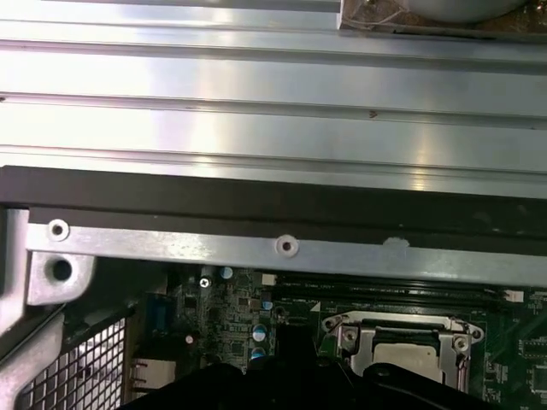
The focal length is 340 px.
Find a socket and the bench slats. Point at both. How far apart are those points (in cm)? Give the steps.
Socket: pixel (406, 350), depth ~ 20.8 cm
Bench slats: pixel (273, 85), depth ~ 25.0 cm
Gap across the image ~ 19.6 cm
Depth gap = 25.0 - 20.8 = 4.2 cm
Total distance = sqrt(gap across the image**2 + depth gap**2) = sqrt(19.6**2 + 4.2**2) = 20.0 cm
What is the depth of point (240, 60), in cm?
25.1
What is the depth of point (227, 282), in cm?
22.0
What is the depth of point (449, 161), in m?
0.246
